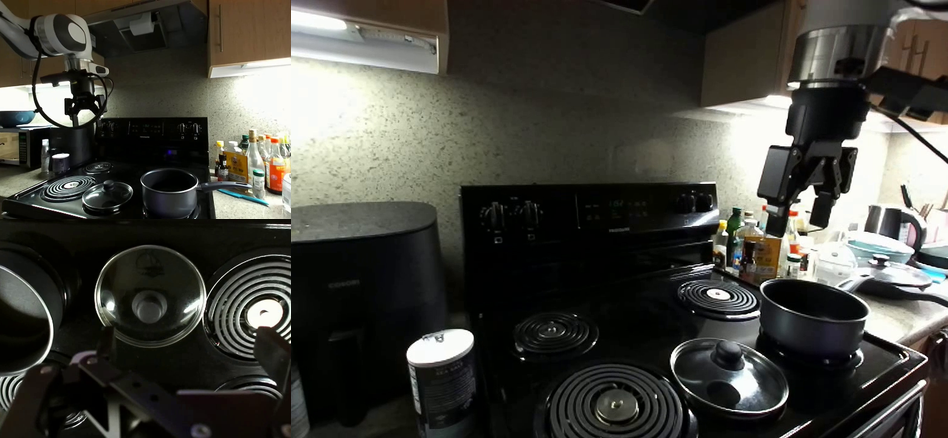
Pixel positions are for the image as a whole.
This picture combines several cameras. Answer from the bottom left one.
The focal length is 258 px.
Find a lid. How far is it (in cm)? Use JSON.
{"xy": [151, 279], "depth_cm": 44.1}
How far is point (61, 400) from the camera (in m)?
0.112
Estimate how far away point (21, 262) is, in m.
0.374
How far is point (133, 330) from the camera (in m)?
0.487
